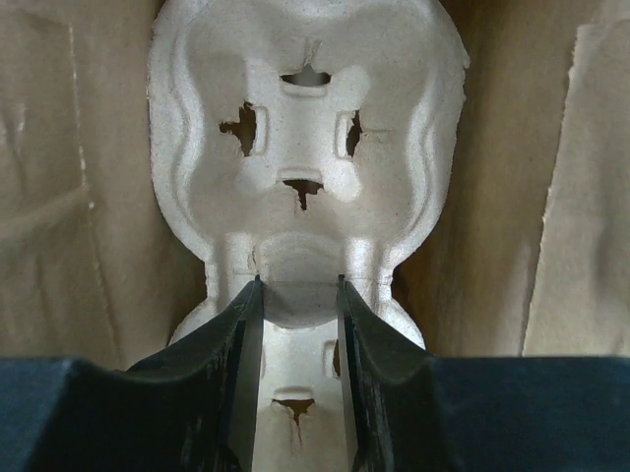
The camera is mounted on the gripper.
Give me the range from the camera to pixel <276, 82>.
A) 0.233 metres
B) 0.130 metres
B)
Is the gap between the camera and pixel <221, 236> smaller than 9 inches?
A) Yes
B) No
A)
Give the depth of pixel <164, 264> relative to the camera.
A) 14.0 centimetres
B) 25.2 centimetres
A)
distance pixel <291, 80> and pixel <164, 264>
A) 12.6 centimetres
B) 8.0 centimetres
B)
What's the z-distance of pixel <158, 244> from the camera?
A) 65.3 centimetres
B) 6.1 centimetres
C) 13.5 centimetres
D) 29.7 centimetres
C)
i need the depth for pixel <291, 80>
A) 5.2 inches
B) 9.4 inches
A)
